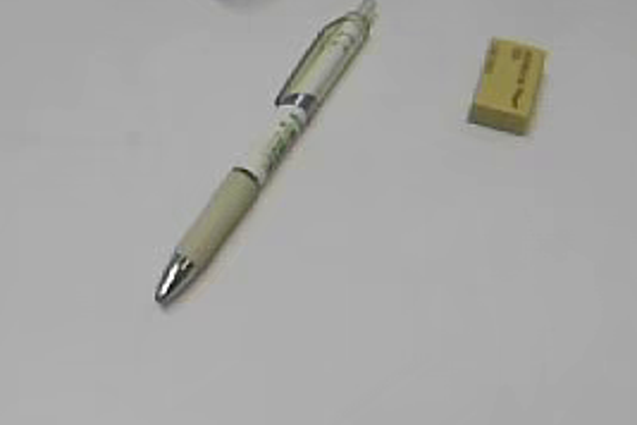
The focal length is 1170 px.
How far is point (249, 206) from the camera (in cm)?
39.8
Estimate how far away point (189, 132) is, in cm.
41.4
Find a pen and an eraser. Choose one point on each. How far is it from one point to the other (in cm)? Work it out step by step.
Pen: pixel (342, 37), depth ≈ 42.7 cm
Eraser: pixel (511, 65), depth ≈ 42.0 cm
Difference across the image ≈ 6.2 cm
Depth difference = 42.7 - 42.0 = 0.7 cm
Distance = √(difference across the image² + depth difference²) = √(6.2² + 0.7²) = 6.2 cm
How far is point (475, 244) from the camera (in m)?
0.395
